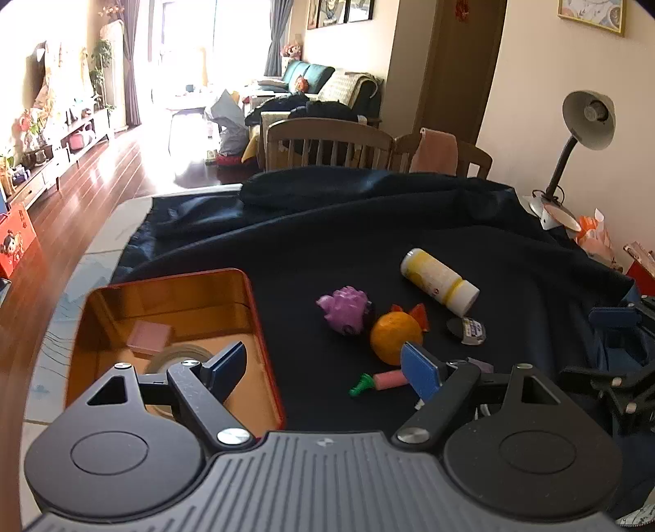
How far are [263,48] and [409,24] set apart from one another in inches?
120.31

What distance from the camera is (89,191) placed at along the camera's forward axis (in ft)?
6.999

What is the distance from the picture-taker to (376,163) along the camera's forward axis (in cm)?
108.6

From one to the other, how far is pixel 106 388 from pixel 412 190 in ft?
1.823

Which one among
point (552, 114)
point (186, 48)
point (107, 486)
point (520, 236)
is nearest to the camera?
point (107, 486)

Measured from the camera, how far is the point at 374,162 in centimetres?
109.1

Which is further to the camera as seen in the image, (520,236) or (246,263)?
(520,236)

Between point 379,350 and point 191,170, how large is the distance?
2.712 m

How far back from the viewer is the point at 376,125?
203.0 cm

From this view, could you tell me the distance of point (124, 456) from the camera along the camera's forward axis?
45 mm

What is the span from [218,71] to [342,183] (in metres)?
4.517

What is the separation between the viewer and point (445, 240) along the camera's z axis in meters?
0.503

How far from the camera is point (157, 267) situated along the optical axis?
1.170 feet

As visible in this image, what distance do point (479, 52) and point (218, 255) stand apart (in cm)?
268.9

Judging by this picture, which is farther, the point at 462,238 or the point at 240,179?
the point at 240,179

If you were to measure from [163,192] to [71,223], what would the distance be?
0.818m

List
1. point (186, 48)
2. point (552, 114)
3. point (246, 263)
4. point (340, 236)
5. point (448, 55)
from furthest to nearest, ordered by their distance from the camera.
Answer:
point (186, 48) → point (448, 55) → point (552, 114) → point (340, 236) → point (246, 263)

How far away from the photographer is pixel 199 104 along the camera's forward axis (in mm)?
2708

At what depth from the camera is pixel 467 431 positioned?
0.185ft

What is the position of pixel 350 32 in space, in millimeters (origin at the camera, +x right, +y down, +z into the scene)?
(256, -2227, 2188)

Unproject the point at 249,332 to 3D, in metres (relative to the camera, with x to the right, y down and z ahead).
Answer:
(-0.081, 0.065, 0.330)

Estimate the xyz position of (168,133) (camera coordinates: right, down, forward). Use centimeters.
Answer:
(-193.7, -176.2, 322.5)

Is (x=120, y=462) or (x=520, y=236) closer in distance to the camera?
(x=120, y=462)
